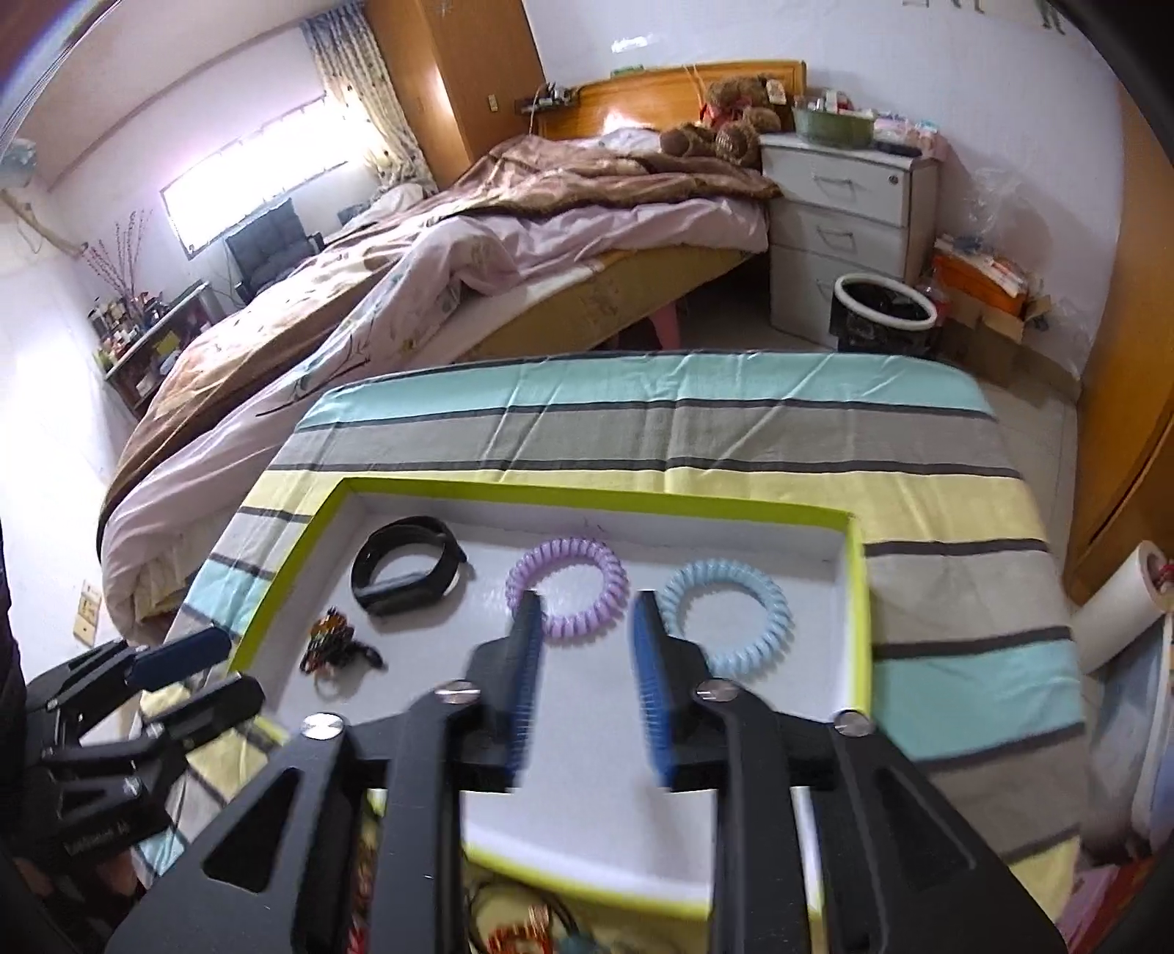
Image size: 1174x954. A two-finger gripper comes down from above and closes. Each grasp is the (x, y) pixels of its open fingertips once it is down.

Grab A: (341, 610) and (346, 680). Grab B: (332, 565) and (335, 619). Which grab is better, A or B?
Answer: A

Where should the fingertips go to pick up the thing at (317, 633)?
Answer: [[335, 702], [343, 592]]

